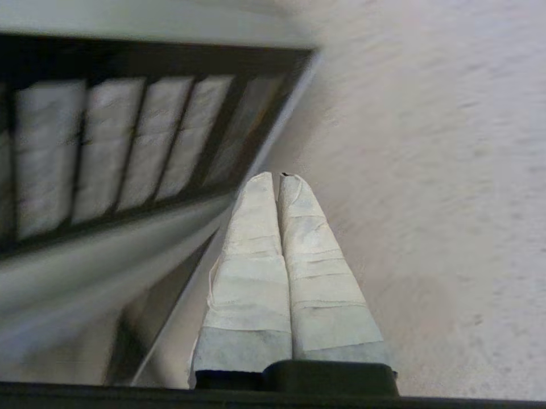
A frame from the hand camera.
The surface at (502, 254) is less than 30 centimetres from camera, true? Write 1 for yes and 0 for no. 1
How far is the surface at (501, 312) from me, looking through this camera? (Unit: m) 0.176 metres.
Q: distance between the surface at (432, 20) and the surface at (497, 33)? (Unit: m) Roughly 0.025 metres in a straight line.
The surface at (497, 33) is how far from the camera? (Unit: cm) The surface at (497, 33) sits about 14.6 centimetres away.
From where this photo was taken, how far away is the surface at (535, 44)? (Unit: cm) I'd say 14.1 centimetres.
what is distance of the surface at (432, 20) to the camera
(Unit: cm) That's 15.7 centimetres.
